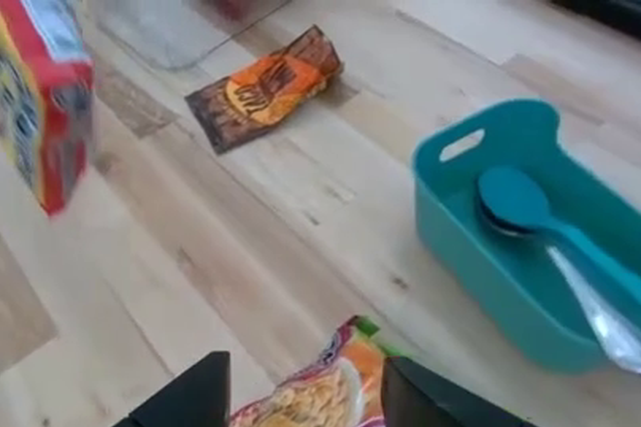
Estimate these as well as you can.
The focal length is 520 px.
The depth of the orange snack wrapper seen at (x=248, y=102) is 42.4 cm.
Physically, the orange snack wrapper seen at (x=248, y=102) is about 11.9 cm in length.
